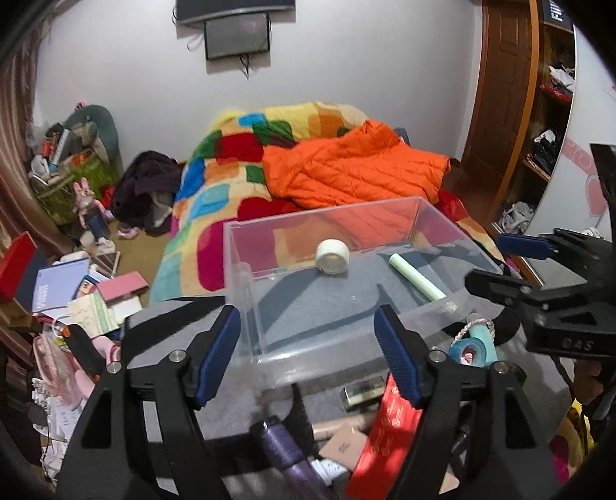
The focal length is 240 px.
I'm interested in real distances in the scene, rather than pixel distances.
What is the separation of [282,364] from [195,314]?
0.144 metres

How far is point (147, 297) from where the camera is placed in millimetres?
540

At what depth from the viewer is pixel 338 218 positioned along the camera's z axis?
277 millimetres

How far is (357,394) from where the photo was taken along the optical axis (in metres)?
0.155

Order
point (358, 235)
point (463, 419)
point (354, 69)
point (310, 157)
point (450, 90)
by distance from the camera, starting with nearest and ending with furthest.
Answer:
point (463, 419), point (358, 235), point (310, 157), point (354, 69), point (450, 90)

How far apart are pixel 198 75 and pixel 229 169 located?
1.089m

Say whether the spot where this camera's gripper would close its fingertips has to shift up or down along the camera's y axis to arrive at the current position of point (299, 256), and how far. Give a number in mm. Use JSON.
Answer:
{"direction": "up", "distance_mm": 24}

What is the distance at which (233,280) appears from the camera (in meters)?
0.192

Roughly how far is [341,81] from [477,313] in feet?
5.587

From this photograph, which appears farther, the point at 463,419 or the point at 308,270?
the point at 308,270

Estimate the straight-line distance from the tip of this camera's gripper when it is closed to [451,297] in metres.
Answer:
0.122

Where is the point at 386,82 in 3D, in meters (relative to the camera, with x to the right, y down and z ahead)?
(0.596, -1.266, 1.413)

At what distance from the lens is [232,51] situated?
1002 mm

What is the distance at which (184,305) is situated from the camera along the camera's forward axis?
247 mm

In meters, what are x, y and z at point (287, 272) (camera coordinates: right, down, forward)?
(-0.026, 0.030, 0.291)

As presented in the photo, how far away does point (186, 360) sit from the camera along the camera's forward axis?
69 mm

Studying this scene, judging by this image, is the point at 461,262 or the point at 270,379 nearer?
the point at 270,379

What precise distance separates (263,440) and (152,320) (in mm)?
184

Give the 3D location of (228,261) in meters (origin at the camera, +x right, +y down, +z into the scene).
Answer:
(-0.070, 0.011, 0.198)

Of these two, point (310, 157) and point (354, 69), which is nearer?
point (310, 157)

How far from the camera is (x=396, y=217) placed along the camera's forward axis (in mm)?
301

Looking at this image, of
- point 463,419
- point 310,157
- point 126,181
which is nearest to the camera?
point 463,419

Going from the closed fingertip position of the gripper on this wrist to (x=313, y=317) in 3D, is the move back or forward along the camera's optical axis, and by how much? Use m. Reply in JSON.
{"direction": "forward", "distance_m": 0.110}

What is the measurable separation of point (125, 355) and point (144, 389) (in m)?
0.212

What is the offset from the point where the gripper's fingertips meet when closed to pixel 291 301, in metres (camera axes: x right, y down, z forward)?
(-0.019, 0.024, 0.127)

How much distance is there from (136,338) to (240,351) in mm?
162

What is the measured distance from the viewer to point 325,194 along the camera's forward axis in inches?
20.29
